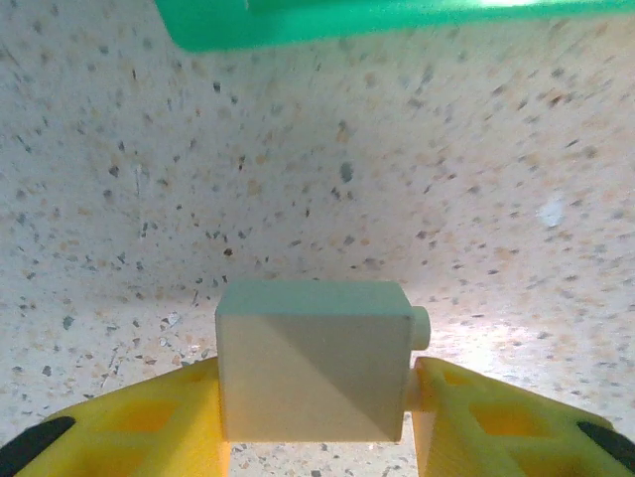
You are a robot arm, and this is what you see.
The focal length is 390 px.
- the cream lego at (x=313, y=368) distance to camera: 8 cm.
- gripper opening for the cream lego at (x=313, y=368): 4 cm.
